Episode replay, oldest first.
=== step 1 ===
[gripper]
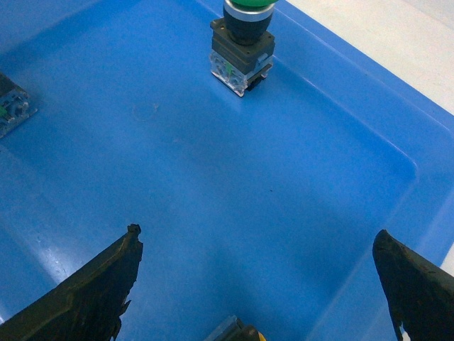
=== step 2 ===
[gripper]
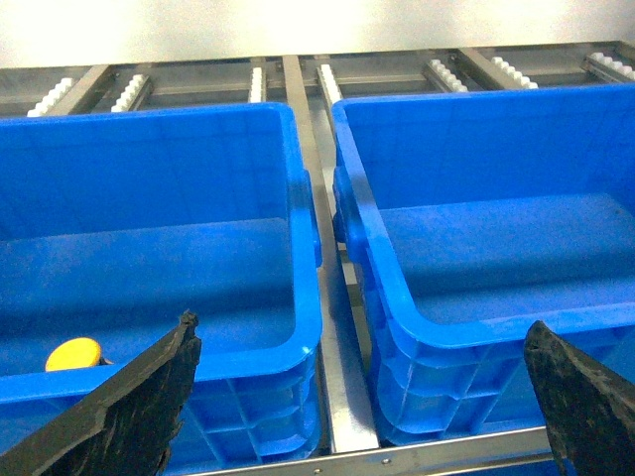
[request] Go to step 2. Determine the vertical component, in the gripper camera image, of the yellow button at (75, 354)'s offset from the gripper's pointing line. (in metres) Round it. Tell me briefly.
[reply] Looks like 0.15 m down.
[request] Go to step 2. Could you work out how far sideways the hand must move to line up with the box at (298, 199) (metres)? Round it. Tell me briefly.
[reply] 0.03 m left, approximately.
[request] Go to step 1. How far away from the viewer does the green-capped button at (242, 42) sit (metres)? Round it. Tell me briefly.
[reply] Around 0.17 m.
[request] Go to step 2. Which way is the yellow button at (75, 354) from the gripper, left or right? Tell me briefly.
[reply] Left, I think.
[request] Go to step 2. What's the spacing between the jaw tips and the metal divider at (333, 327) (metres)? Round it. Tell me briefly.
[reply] 0.30 m, roughly.
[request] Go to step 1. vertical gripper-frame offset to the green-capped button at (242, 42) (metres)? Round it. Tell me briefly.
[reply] 0.06 m up relative to the gripper axis.
